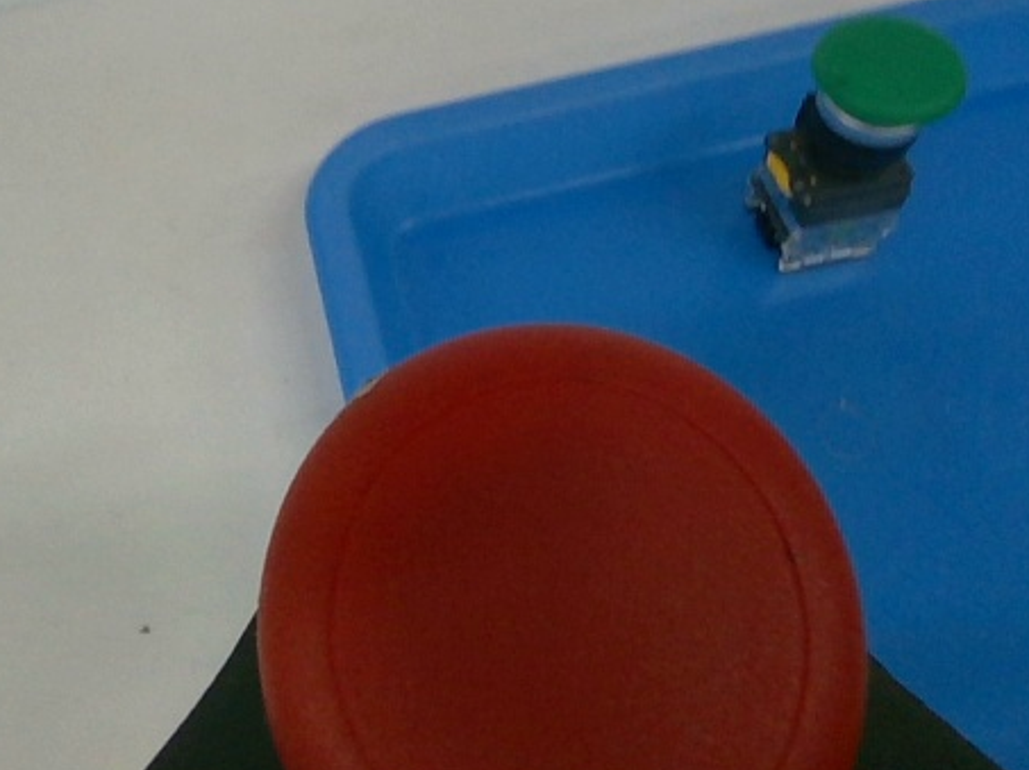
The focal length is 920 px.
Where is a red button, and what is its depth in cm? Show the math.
Position in the image: (559, 578)
Opposite edges: (266, 563), (850, 563)
Span in the image = 850 - 266 = 584 px
Actual span: about 4.2 cm
Depth = focal length * actual span / span in the image = 920 * 4.2 / 584 = 6.6 cm
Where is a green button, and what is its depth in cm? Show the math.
Position in the image: (889, 71)
Opposite edges: (814, 71), (964, 71)
Span in the image = 964 - 814 = 150 px
Actual span: about 3.8 cm
Depth = focal length * actual span / span in the image = 920 * 3.8 / 150 = 23.3 cm
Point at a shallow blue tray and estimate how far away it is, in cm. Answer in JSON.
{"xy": [948, 378], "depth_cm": 27.8}
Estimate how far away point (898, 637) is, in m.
0.238
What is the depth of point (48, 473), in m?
0.273
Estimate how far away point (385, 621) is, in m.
0.061
